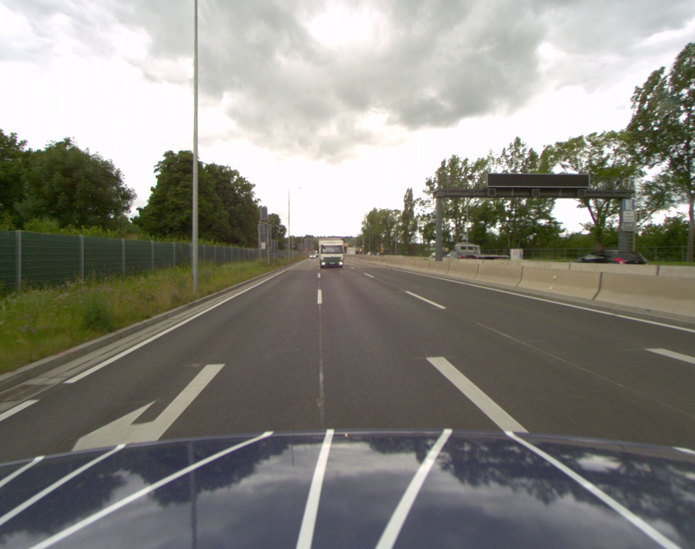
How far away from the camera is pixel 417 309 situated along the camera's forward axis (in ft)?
33.8

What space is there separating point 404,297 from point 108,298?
9.14 meters

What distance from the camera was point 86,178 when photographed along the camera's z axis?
20.9m

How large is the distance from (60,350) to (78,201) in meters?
20.0

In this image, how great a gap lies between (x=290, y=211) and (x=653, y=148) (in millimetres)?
40782

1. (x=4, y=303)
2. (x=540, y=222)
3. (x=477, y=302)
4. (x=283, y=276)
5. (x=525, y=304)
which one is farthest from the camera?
(x=540, y=222)

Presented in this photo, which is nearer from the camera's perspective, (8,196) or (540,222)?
(8,196)

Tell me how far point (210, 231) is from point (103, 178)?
54.5 ft

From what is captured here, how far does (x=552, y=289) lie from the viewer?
11.2 metres

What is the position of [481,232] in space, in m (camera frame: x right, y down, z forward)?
(22.85, -7.40, 60.91)

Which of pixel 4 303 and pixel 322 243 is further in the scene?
pixel 322 243

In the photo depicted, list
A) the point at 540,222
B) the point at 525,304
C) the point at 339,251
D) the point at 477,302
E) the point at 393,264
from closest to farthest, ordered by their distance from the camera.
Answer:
1. the point at 525,304
2. the point at 477,302
3. the point at 393,264
4. the point at 339,251
5. the point at 540,222

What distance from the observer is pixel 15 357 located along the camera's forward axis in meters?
5.16

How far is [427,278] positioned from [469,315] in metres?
11.4

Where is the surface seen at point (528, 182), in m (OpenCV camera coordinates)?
(12.77, -6.55, 25.09)

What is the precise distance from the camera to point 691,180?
28627 mm

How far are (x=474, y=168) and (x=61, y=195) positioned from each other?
6367 cm

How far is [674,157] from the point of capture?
27847mm

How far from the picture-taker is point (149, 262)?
52.9 feet

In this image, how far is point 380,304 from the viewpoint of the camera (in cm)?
1141

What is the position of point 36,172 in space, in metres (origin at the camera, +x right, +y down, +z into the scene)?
(-19.51, -6.35, 20.51)

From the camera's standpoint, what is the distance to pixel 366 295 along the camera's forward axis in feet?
44.6
